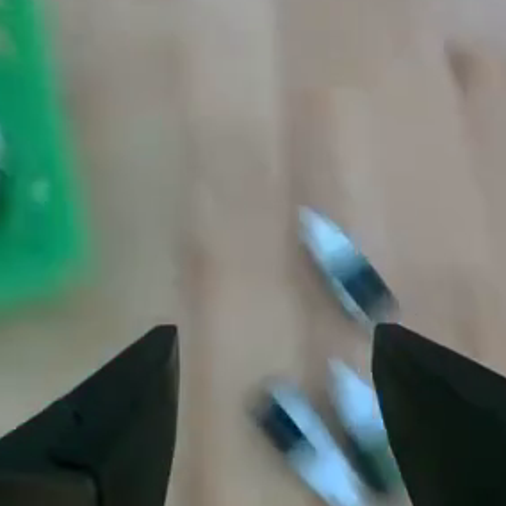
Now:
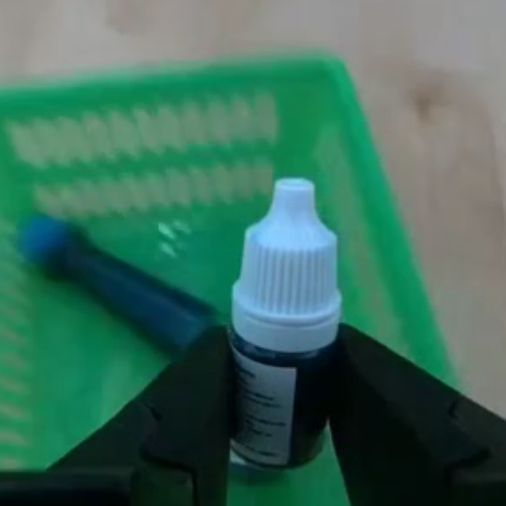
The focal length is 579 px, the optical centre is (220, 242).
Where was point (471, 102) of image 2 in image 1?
out of view
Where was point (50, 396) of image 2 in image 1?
out of view
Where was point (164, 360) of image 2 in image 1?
out of view
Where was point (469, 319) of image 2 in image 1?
[141, 126]
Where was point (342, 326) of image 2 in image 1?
on the gripper
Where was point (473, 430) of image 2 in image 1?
on the gripper
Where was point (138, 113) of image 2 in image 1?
out of view
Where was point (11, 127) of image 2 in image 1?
out of view
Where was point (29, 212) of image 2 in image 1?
out of view
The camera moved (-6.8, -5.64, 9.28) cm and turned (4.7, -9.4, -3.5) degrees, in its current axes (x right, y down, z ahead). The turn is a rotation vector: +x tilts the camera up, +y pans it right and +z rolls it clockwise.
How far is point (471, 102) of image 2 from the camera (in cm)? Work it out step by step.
Same point in image 1: out of view, so can't triangulate
Estimated depth ~ 22.5 cm
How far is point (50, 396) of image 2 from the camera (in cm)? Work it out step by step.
Same point in image 1: out of view, so can't triangulate
Estimated depth ~ 16.9 cm
